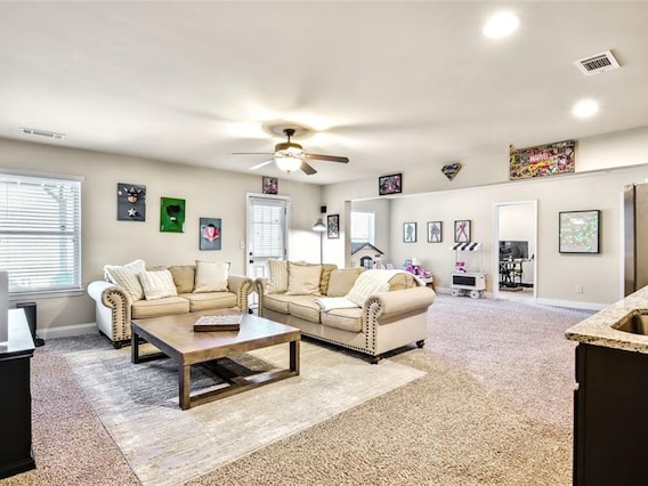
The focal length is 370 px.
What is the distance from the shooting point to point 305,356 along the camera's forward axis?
3.85 meters

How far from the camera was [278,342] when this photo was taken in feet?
10.3

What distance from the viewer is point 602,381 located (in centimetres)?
117

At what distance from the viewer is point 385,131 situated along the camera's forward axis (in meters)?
4.07

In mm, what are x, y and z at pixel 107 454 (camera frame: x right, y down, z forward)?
(-1224, 1198, 2094)

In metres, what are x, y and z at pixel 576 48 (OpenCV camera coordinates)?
(1.59, -1.22, 2.33)

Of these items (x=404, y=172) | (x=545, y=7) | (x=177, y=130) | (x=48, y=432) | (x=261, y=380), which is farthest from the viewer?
(x=404, y=172)

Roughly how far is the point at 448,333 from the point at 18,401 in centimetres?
440

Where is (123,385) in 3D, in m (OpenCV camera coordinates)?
(-1.67, 1.18, 3.09)

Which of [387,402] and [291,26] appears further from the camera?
[387,402]

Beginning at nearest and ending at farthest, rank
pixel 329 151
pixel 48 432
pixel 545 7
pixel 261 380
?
pixel 545 7 → pixel 48 432 → pixel 261 380 → pixel 329 151

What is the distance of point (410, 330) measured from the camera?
4012mm

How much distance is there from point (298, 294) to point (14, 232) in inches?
137

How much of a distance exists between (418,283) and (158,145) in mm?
3641

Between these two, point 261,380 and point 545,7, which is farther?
point 261,380

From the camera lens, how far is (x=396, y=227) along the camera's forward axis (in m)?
10.1

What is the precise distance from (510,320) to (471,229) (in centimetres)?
314

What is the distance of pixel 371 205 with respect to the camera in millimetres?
9867

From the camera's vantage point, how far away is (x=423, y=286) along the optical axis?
4.23 metres

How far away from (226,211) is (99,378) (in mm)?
3558

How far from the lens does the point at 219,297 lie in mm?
4922

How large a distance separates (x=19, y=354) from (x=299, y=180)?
5.76 metres
